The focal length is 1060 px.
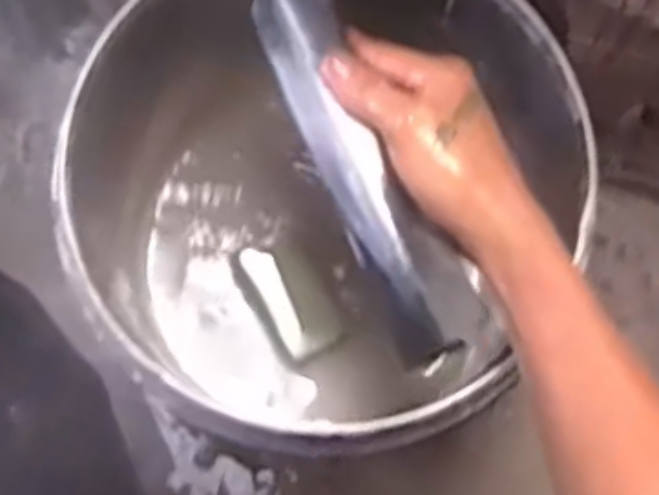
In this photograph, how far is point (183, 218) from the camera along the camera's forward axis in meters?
0.821

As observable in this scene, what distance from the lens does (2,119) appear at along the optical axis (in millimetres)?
951

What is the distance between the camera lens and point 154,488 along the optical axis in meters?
0.875

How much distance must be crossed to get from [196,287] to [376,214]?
316 mm

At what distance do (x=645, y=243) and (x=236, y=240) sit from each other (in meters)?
0.380

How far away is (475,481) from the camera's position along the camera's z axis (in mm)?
899

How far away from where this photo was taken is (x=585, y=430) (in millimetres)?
479

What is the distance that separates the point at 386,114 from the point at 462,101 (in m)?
0.041

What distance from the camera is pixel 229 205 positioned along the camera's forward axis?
840 mm

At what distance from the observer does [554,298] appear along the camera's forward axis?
49.8cm

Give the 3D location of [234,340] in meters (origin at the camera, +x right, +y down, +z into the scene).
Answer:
(-0.076, 0.075, 0.847)

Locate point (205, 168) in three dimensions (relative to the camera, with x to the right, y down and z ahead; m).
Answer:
(-0.097, -0.061, 0.825)

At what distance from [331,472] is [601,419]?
465 millimetres

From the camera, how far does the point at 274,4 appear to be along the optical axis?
0.586 meters

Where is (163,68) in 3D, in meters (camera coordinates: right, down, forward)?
(-0.120, -0.129, 0.756)

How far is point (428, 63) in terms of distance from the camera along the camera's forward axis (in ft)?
1.844

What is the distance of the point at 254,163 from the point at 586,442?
43.4 cm
